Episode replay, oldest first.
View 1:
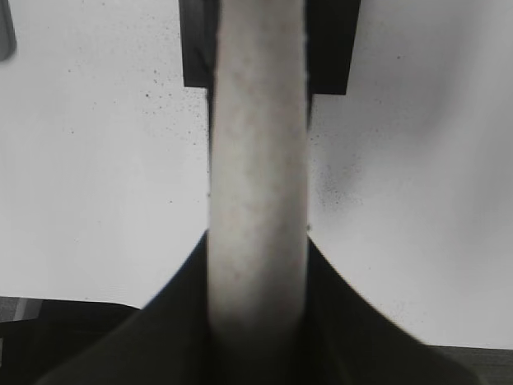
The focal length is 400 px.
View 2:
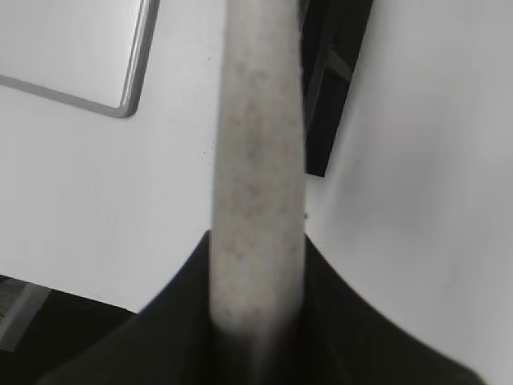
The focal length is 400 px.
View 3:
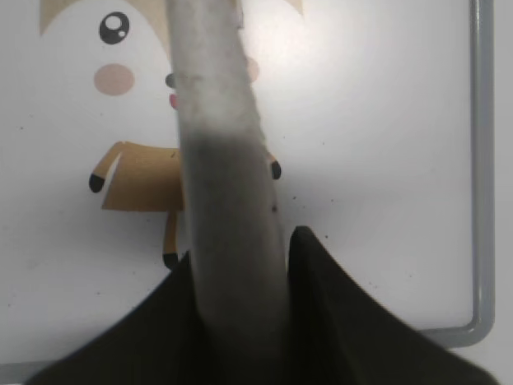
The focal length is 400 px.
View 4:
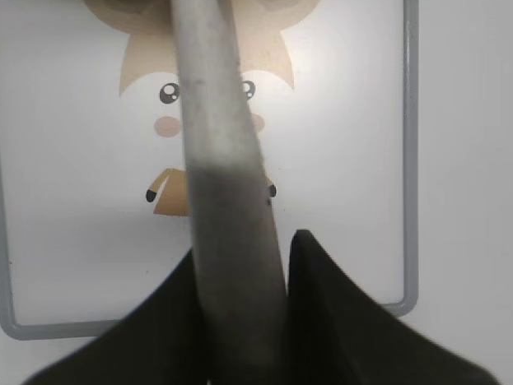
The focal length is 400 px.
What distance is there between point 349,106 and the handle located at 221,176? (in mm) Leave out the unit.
150

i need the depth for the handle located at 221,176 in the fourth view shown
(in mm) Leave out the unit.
84

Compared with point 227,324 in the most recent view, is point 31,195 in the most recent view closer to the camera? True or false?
False.

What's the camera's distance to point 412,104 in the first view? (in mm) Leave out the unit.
197

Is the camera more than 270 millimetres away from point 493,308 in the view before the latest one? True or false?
False.

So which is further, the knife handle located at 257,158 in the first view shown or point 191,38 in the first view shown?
point 191,38 in the first view shown

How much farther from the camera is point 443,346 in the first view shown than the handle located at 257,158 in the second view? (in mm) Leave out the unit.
226

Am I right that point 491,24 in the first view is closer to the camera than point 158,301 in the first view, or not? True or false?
False.

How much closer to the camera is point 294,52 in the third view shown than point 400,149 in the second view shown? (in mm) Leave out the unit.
172

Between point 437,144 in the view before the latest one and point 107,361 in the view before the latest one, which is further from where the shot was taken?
point 437,144 in the view before the latest one

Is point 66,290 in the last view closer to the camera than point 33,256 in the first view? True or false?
True.

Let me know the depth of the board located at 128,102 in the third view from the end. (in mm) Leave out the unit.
318

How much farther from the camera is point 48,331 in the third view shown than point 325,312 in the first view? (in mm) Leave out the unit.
81

